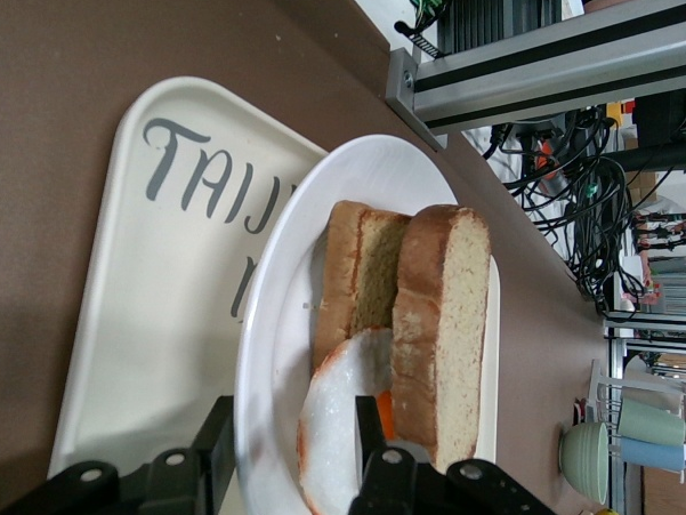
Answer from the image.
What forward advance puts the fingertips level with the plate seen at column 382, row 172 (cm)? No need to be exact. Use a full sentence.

Along the tool axis, the plate seen at column 382, row 172 sits beyond the tool tip by 7cm.

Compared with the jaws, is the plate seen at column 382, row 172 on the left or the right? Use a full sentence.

To reach the plate seen at column 382, row 172, the hand has to go right.

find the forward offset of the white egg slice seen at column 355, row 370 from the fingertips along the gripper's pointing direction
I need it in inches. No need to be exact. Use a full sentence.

The gripper's remaining advance to be level with the white egg slice seen at column 355, row 370 is 1in.

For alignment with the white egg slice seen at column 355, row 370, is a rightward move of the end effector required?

Yes

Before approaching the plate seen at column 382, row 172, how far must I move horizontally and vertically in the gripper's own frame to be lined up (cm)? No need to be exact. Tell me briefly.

It's 4cm right and 10cm up.

